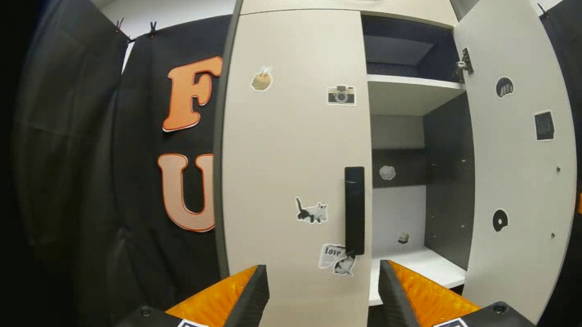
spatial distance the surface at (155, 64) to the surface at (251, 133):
0.987 m
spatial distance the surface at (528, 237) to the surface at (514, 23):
0.420 m
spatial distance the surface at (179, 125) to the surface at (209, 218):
0.440 m
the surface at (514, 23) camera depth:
0.249 m
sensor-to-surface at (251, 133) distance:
0.426 m
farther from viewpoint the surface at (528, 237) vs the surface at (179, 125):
the surface at (179, 125)
